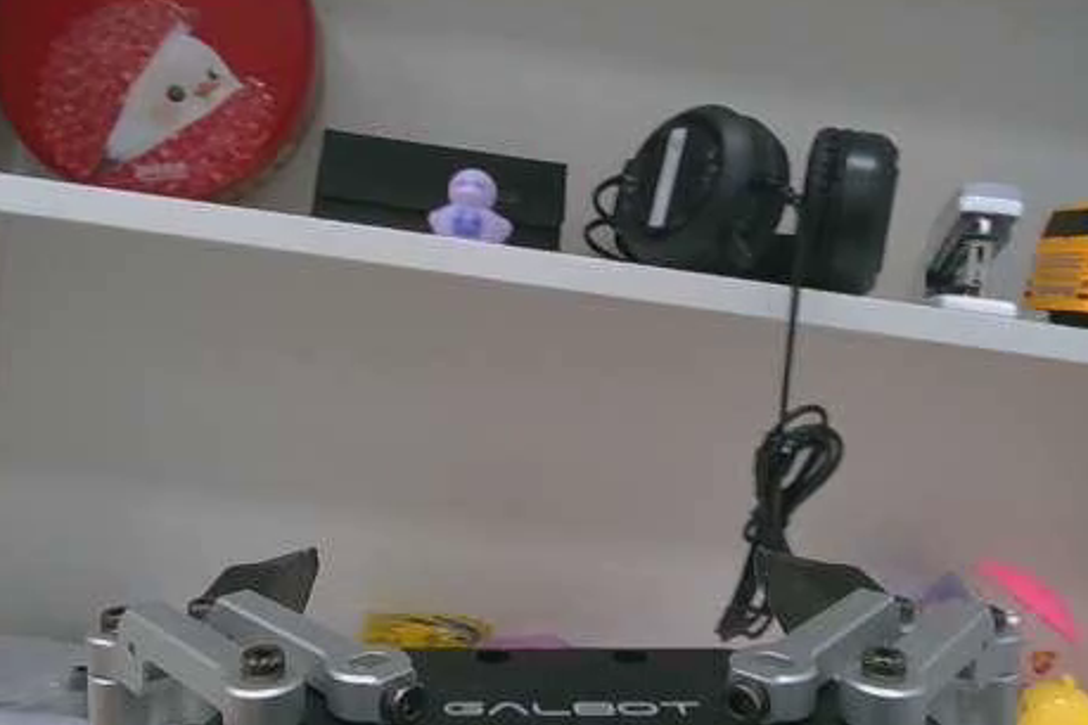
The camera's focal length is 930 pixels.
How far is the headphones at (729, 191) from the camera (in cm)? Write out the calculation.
Physical span ≈ 15.0 cm
Edges: (618, 174), (890, 217)
Apparent span = sqrt((890 - 618)^2 + (217 - 174)^2) = 275 px
Depth = focal length * physical span / apparent span = 930 * 15.0 / 275 = 50.7 cm
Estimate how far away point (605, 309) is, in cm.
69.4
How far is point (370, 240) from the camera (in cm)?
45.1
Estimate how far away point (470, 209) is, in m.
0.499
